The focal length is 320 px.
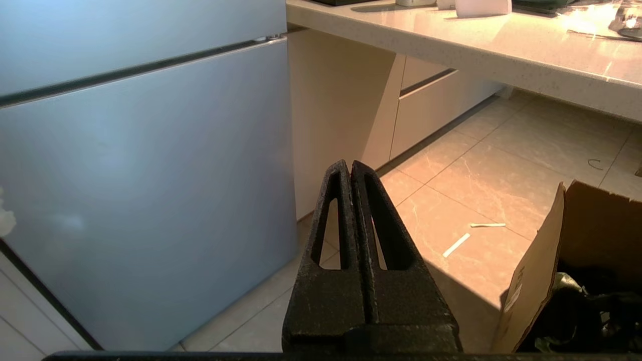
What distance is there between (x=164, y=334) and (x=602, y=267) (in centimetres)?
128.1

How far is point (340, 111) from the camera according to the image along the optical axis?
1.036 m

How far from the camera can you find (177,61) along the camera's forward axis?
0.568m

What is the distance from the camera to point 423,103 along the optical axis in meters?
1.401

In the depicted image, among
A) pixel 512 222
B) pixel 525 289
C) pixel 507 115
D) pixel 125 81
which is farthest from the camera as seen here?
pixel 507 115

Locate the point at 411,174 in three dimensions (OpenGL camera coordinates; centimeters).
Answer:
(42.0, 2.1, -150.8)

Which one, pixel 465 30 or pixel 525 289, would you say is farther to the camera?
pixel 525 289

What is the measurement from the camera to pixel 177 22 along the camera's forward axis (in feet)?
1.748

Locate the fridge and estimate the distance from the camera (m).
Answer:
[151, 175], 0.623 m

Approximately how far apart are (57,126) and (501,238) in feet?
4.375

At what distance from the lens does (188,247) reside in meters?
0.771

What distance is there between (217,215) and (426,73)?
39.78 inches

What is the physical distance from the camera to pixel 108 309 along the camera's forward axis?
0.696 meters

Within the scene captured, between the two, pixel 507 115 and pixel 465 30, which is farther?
pixel 507 115

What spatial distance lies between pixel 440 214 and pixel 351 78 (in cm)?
67.3

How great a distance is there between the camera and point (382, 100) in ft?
3.889

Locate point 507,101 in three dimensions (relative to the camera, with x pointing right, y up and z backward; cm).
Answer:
(118.3, 49.0, -203.2)

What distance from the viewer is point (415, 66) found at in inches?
48.78
